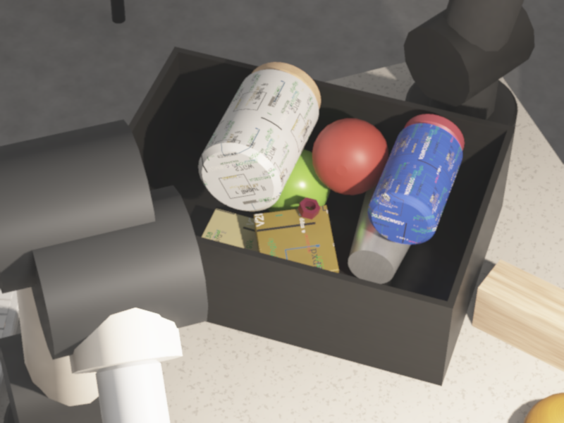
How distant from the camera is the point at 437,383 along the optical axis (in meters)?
1.585

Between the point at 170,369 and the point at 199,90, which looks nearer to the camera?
the point at 170,369

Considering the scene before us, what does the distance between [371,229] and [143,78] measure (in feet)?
5.274

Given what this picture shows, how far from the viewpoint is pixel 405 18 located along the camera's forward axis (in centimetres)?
332.0

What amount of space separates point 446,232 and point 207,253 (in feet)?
0.981

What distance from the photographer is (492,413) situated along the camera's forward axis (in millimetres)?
1565

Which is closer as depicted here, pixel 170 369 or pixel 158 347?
pixel 158 347

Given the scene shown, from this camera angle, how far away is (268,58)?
3.228 meters

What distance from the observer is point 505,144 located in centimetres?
165.0

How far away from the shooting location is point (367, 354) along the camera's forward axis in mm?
1590

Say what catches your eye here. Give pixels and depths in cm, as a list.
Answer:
- jar (417, 180): 158.7 cm

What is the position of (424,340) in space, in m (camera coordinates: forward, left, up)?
(1.545, -0.138, -0.124)

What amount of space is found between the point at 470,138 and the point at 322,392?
321 mm

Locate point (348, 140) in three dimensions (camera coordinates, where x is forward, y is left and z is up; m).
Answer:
(1.635, -0.068, 0.072)

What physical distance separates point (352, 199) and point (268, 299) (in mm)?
222

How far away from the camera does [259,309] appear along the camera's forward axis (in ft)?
5.236

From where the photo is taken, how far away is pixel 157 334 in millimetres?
1166

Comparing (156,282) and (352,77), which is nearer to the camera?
(156,282)
